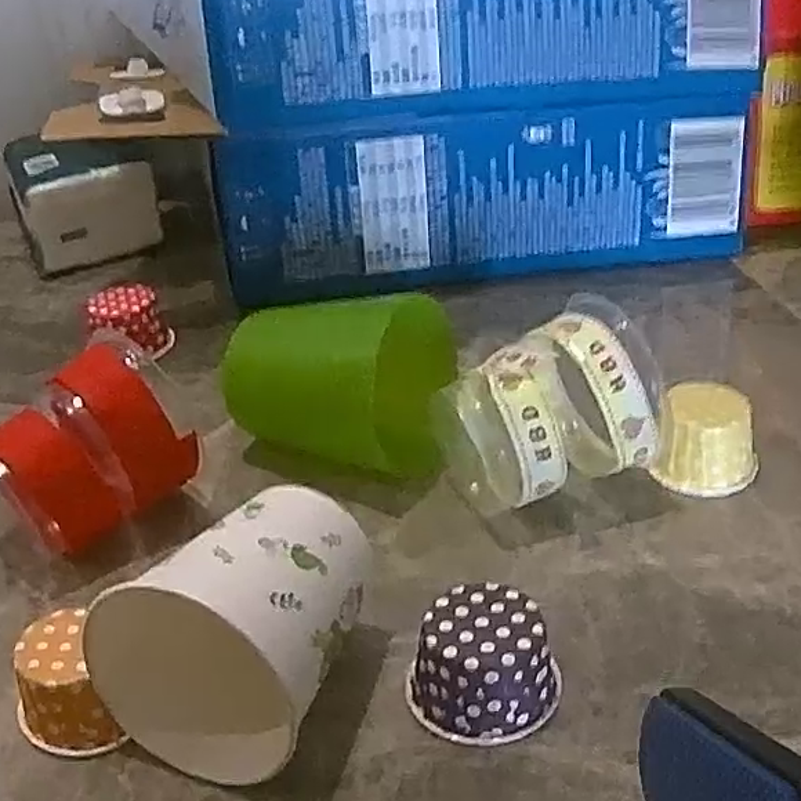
Prompt: Suppose a laser rangefinder on the camera measures both. Which reflection returns sooner, the green cup at pixel (334, 387) or the white paper cup at pixel (238, 649)? Answer in JSON.
Response: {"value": "the white paper cup"}

Prompt: Going by the picture, should the white paper cup at pixel (238, 649) be shifted left or right to make it more off-centre? Answer in JSON.
Response: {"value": "left"}

Prompt: If an object at the centre and the small grey box at pixel (87, 207) were listed from right to left, would the small grey box at pixel (87, 207) be listed before or after the centre object? Answer in JSON.
Response: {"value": "after"}

